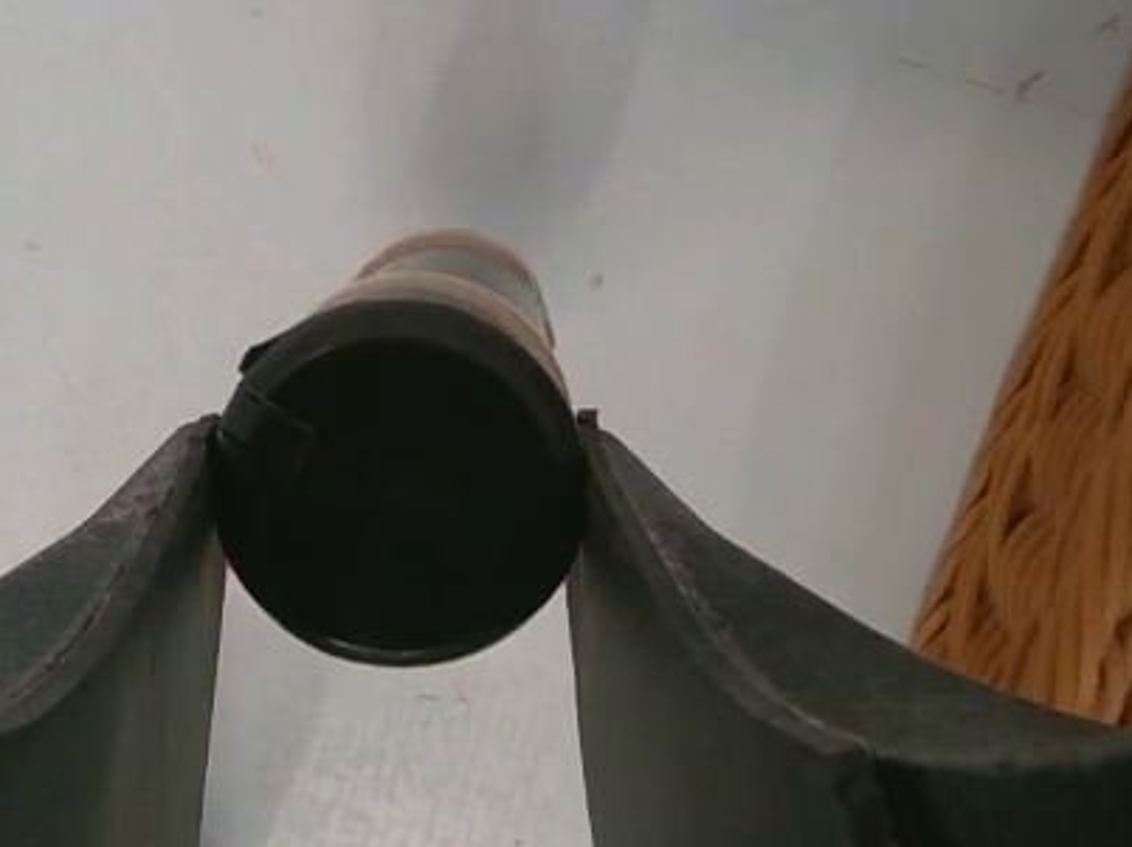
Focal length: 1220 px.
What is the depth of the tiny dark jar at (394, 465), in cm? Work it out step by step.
True span ≈ 4.2 cm
Edge pixels: (346, 289), (448, 658)
Span in pixels = sqrt((448 - 346)^2 + (658 - 289)^2) = 383 px
Distance = focal length * true span / span in pixels = 1220 * 4.2 / 383 = 13.4 cm
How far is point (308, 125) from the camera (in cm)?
26.1
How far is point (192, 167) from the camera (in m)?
0.263
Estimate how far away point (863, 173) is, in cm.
25.8
